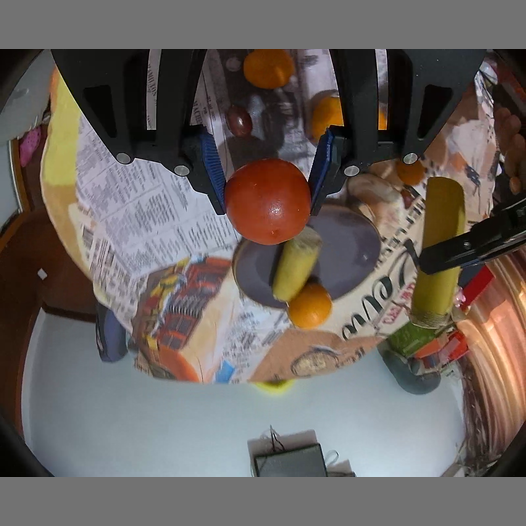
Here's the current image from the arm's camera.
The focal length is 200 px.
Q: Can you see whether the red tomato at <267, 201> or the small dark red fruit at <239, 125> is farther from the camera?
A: That's the small dark red fruit.
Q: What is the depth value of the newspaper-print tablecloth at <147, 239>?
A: About 198 mm from the camera.
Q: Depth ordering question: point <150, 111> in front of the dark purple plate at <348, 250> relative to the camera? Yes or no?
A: yes
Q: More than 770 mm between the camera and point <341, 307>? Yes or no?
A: no
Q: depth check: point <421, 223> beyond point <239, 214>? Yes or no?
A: yes
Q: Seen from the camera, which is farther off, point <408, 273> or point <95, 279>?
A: It's point <408, 273>.
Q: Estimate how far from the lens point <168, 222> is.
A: Roughly 192 mm.
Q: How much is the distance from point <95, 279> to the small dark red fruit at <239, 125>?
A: It comes to 281 mm.
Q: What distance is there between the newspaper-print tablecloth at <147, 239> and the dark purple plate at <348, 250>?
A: Roughly 249 mm.
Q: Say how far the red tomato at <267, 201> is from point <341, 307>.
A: Close to 340 mm.
